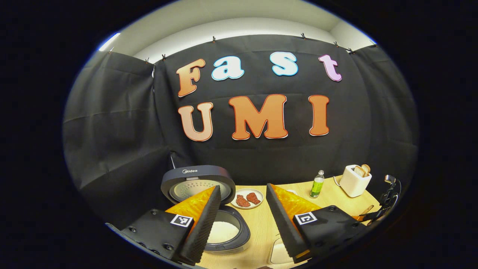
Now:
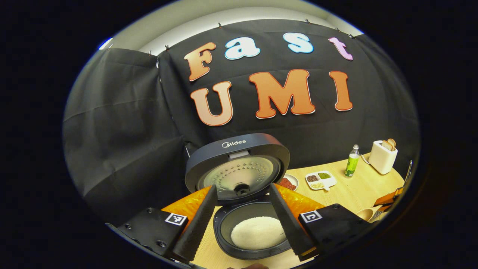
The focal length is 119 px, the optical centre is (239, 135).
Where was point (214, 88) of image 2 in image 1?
[198, 107]
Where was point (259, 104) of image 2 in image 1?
[236, 126]
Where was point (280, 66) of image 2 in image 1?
[260, 90]
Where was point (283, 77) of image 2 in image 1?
[260, 101]
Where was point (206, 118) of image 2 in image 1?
[190, 133]
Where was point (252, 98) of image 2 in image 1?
[230, 120]
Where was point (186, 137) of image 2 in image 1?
[172, 147]
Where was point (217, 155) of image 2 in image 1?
[178, 177]
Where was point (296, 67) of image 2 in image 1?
[275, 91]
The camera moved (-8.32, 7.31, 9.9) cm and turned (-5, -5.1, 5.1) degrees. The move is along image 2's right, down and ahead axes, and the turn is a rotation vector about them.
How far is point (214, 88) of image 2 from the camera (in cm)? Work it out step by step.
Match in image 1: (198, 107)
Lens distortion: too large to triangulate
Depth ≈ 75.0 cm
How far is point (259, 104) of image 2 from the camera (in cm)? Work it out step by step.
Match in image 1: (236, 126)
Lens distortion: too large to triangulate
Depth ≈ 69.6 cm
